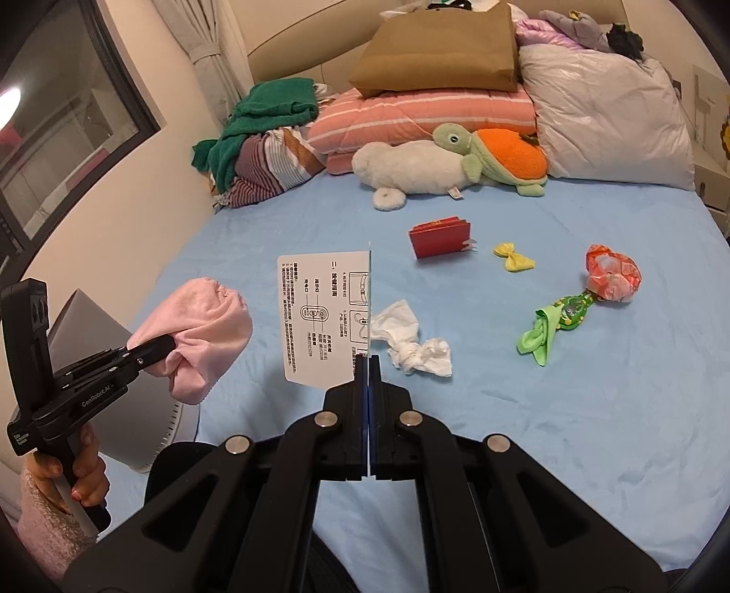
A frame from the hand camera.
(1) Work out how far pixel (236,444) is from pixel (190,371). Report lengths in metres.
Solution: ~0.169 m.
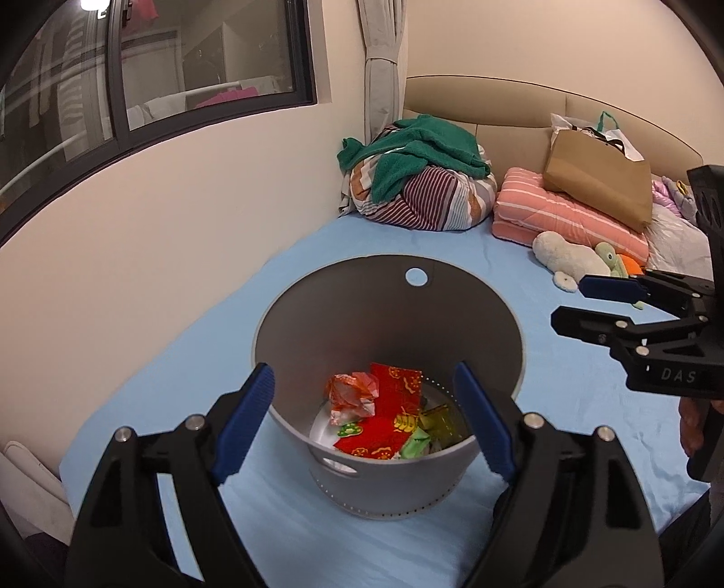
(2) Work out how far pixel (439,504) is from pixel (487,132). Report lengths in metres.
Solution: ~1.419 m.
